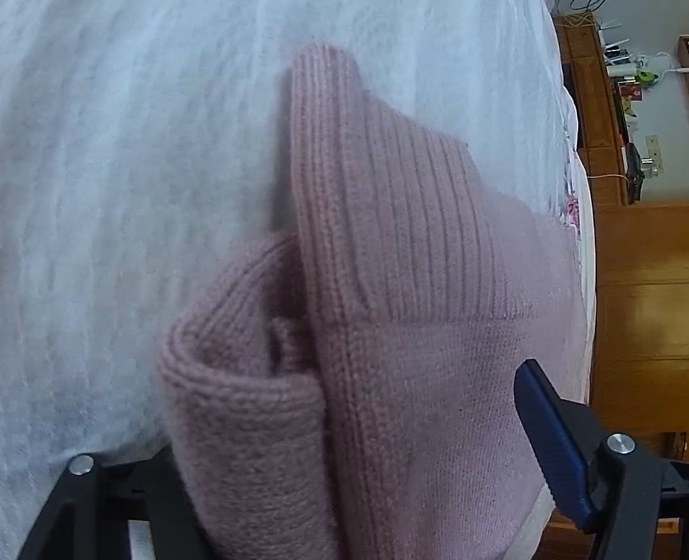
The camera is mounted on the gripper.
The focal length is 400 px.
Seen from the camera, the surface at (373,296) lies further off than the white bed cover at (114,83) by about 3.5 cm.
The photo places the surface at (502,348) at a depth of 16.2 cm.
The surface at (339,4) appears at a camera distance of 11.2 cm.
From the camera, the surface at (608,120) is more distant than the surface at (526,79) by 131.9 cm.
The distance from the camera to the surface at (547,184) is 35.9 cm.
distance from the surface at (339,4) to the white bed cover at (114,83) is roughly 8.8 cm
